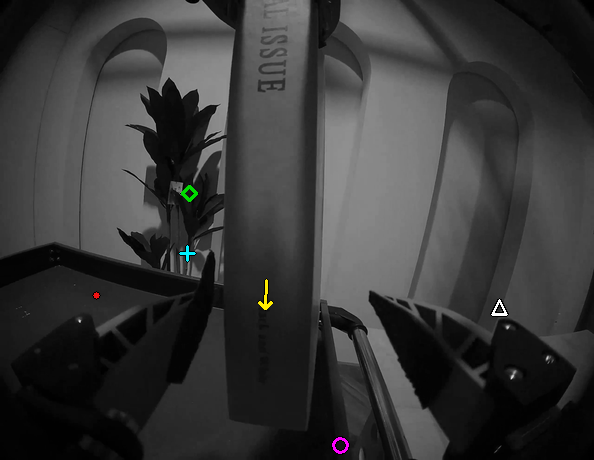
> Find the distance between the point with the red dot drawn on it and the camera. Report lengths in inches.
Somewhere near 15.1 inches.
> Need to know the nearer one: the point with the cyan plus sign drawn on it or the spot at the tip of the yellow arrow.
The spot at the tip of the yellow arrow is nearer.
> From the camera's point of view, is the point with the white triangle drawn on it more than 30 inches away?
Yep.
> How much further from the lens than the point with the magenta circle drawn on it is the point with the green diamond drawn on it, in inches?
43.5 inches farther.
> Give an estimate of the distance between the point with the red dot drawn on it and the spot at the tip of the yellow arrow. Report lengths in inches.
It's about 18.8 inches.
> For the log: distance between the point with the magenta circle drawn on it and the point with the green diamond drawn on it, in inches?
Around 52.6 inches.
